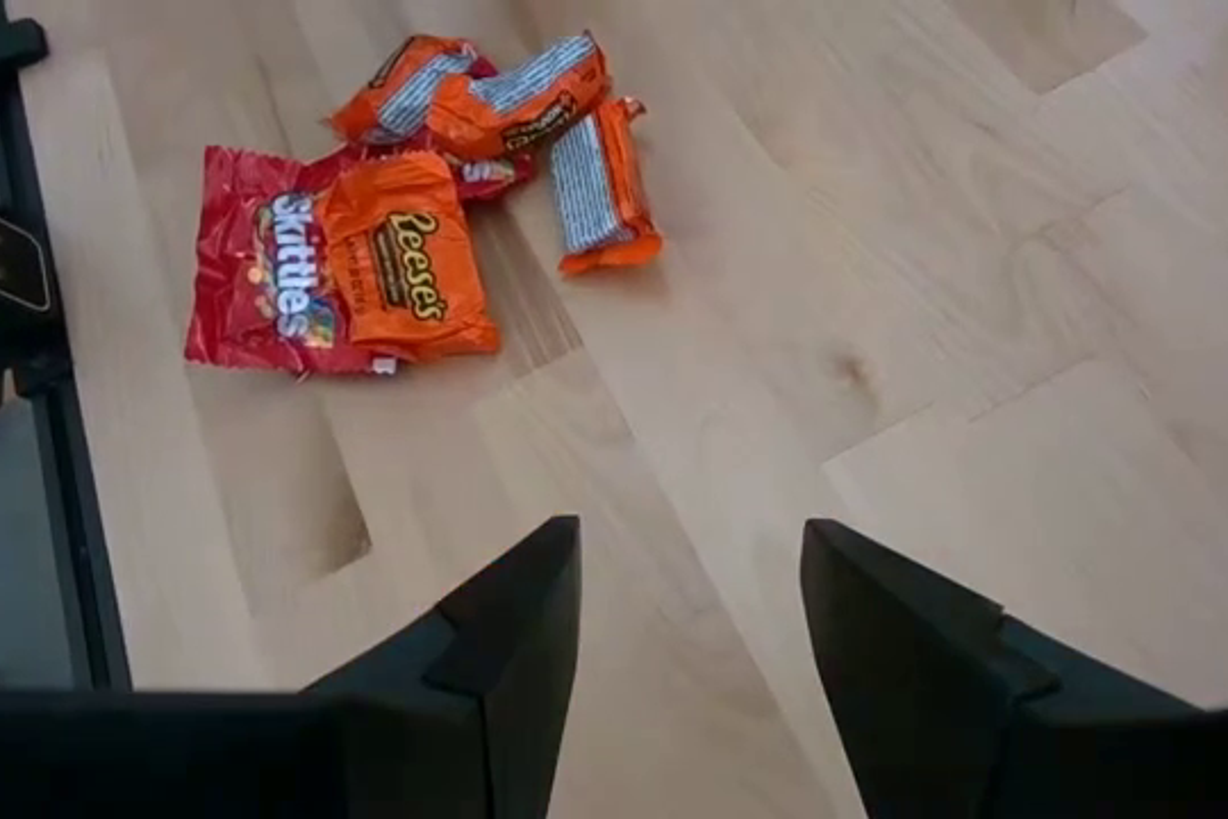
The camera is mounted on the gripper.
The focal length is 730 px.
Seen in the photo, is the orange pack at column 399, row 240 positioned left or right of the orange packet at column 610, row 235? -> Left
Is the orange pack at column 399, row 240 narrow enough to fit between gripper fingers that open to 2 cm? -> No
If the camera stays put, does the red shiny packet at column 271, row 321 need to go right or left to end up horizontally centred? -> Right
